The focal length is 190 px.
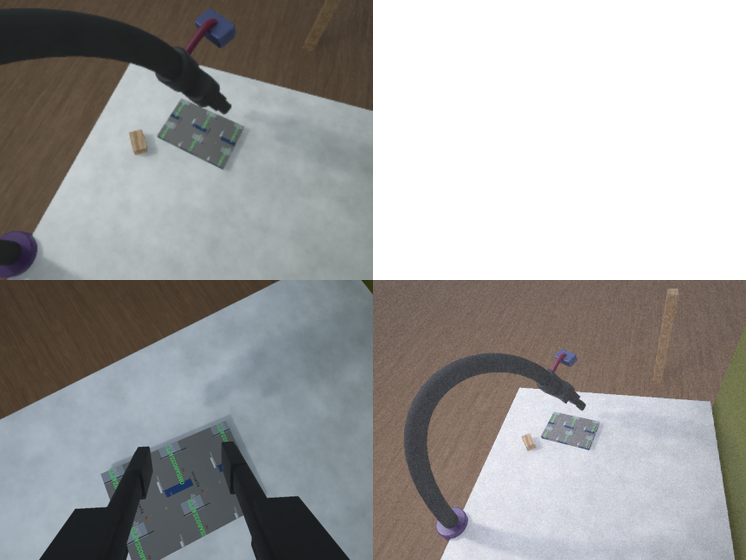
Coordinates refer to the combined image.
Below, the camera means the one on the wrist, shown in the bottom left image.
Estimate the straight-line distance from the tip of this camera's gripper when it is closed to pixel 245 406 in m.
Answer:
0.166

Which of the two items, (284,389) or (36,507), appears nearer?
(36,507)

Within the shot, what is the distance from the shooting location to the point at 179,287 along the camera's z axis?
1.399 m

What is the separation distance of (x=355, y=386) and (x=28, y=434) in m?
0.512

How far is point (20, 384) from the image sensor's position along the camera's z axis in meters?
1.157

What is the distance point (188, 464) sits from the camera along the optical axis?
0.258 metres

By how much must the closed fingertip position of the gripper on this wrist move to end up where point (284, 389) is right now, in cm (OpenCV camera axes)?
(15.9, -8.3, 13.9)

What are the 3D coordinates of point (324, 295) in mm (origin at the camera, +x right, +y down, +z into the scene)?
(255, -229, 352)

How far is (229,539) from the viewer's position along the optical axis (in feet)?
0.849

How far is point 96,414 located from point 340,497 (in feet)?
1.247

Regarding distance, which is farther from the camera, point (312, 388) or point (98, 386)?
point (312, 388)

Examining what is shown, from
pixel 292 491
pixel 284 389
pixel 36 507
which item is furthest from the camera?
pixel 284 389

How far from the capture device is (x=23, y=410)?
0.855ft

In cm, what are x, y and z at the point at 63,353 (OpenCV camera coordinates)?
(-79.0, -42.8, 121.9)

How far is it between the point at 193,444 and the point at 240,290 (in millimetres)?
1617

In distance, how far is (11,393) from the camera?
3.745 ft

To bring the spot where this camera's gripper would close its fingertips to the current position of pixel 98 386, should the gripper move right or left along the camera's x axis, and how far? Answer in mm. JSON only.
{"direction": "left", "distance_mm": 128}

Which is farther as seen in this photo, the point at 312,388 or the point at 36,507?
the point at 312,388

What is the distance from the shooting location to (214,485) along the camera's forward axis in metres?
0.256

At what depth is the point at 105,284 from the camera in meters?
1.340

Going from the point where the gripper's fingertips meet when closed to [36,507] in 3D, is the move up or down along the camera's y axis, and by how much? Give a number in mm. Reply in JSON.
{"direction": "down", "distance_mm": 77}

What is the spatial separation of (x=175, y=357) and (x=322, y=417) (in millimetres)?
255

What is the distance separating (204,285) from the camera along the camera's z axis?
4.674 feet

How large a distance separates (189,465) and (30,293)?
5.627ft

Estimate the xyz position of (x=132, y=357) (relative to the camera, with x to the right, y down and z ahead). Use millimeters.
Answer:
(-83, -96, 291)

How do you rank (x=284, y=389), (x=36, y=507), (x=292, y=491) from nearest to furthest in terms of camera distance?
(x=36, y=507), (x=292, y=491), (x=284, y=389)

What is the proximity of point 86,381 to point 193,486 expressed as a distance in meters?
0.212
